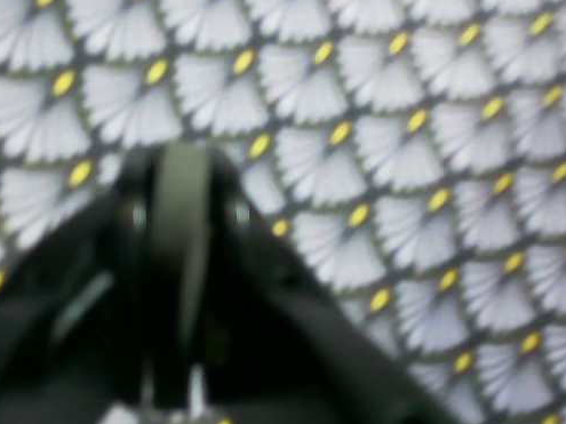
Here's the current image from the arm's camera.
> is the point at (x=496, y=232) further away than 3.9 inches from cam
yes
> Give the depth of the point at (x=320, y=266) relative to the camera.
About 7.8 inches from the camera.
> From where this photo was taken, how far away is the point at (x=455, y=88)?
The camera is 8.9 inches from the point at (x=455, y=88).
